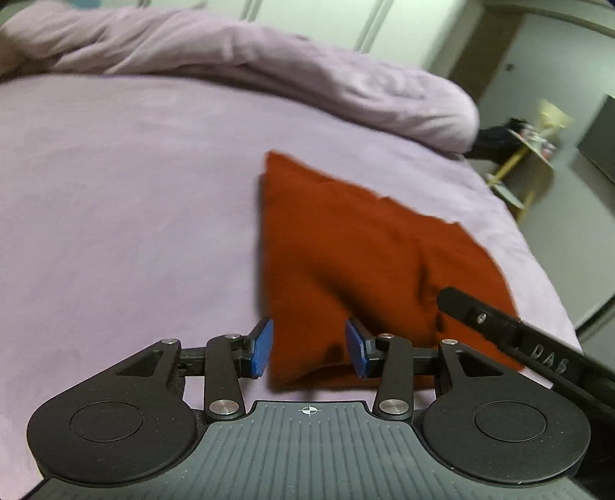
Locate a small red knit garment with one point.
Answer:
[358,246]

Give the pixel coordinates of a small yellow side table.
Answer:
[527,154]

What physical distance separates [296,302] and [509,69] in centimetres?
327.3

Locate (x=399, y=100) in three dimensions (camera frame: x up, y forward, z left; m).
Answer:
(0.416, 0.674, -0.246)

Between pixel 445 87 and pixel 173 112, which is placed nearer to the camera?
pixel 173 112

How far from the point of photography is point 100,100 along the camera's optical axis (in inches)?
15.00

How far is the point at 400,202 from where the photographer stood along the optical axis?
402mm

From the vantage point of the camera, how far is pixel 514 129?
1.69m

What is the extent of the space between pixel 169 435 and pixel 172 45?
746mm

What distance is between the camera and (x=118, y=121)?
1.135ft

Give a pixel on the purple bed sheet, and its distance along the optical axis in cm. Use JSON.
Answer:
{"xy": [127, 200], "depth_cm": 25.0}

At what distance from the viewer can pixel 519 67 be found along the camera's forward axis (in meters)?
1.76

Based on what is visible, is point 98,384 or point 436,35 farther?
point 436,35

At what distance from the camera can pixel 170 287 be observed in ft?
0.68

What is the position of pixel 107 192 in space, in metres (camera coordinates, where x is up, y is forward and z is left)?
(0.065, 0.246, 0.213)

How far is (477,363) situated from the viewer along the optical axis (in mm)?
78

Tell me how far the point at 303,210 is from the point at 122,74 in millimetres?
662

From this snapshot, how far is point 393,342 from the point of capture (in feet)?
0.32

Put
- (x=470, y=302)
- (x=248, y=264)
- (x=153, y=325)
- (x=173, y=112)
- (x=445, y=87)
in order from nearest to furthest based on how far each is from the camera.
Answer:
(x=470, y=302)
(x=153, y=325)
(x=248, y=264)
(x=173, y=112)
(x=445, y=87)

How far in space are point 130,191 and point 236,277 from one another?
15.6 cm
